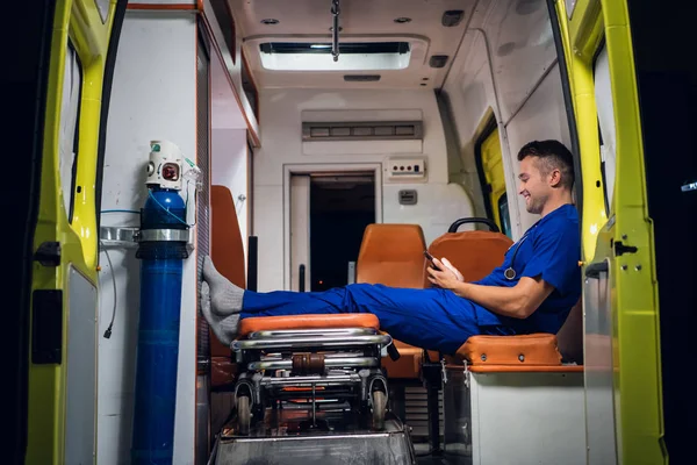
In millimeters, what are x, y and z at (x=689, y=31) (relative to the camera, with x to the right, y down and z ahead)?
(924, -543, 2033)

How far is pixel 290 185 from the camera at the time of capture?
7129mm

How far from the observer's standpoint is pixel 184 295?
3.75m

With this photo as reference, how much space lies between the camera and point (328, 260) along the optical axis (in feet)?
37.2

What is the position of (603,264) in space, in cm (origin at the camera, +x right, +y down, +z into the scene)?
(78, 10, 229)

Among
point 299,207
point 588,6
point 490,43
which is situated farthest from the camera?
point 299,207

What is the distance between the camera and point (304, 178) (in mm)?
7152

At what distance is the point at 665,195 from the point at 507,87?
3.90 meters

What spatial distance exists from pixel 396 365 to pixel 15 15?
3.39 metres

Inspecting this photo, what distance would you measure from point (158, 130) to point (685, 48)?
258 cm

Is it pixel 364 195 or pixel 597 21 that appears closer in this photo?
pixel 597 21

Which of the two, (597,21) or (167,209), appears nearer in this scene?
(597,21)

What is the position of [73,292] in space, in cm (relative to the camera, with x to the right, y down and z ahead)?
(-80, 17, 217)

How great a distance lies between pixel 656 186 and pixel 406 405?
135 inches

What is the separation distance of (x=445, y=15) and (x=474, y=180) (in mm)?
1830

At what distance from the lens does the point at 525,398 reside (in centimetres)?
336

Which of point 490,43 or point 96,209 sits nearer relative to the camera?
point 96,209

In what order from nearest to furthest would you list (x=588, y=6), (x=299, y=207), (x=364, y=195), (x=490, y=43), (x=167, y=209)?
(x=588, y=6) < (x=167, y=209) < (x=490, y=43) < (x=299, y=207) < (x=364, y=195)

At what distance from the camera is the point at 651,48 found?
82.5 inches

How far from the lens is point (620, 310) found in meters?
2.07

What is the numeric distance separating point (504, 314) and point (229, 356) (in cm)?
189

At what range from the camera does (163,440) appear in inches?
135

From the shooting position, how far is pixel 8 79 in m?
2.04
